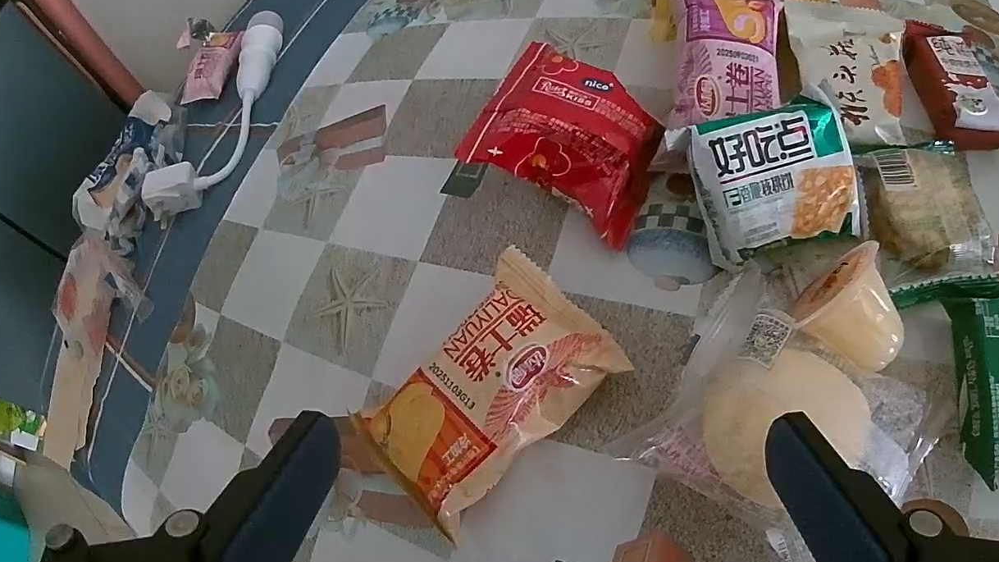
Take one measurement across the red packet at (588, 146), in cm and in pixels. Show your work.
True size: about 7.6 cm
Edges: (495, 94), (647, 180)
Size in the image = sqrt((647 - 495)^2 + (180 - 94)^2) = 175 px
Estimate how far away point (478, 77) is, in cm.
29.0
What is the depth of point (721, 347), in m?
0.186
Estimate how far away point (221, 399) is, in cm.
23.6
